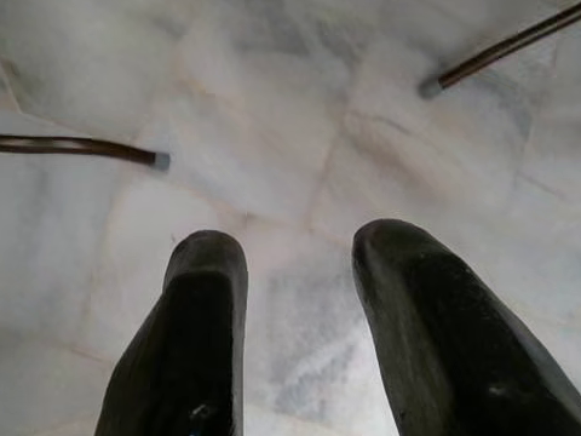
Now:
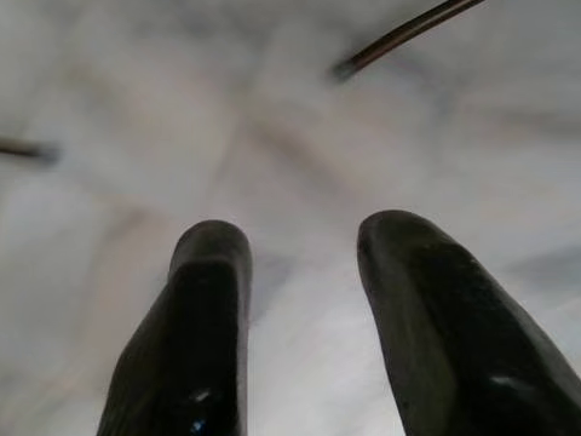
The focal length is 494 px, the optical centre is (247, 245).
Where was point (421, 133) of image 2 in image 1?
[506, 147]
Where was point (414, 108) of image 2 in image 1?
[499, 124]
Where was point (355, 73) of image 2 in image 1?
[441, 91]
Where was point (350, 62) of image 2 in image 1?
[436, 81]
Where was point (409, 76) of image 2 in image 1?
[493, 95]
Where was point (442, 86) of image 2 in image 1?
[523, 104]
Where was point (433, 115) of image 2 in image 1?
[517, 131]
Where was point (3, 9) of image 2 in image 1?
[114, 27]
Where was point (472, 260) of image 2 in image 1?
on the gripper
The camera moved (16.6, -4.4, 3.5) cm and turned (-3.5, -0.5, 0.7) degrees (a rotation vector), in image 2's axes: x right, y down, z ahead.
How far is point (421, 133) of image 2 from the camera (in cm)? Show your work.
Match in image 1: (506, 147)
Lens distortion: small
Corrected for the turn = (506, 147) rotated by (3.5, 0.5, -0.7) degrees = (514, 111)
Shift in x = 514 - 421 = 93 px
Pixels from centre = 514 - 247 = 267 px
Depth = (focal length * move right - pixels from centre * move ahead) / shift = (494 * 16.6 - 267 * 3.5) / 93 = (8200.4 - 934.5) / 93 = 7265.9 / 93 = 78.1 cm
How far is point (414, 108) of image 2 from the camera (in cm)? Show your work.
Match in image 1: (499, 124)
Lens distortion: small
Corrected for the turn = (499, 124) rotated by (3.5, 0.5, -0.7) degrees = (507, 88)
Shift in x = 507 - 414 = 93 px
Pixels from centre = 507 - 247 = 260 px
Depth = (focal length * move right - pixels from centre * move ahead) / shift = (494 * 16.6 - 260 * 3.5) / 93 = (8200.4 - 910) / 93 = 7290.4 / 93 = 78.4 cm
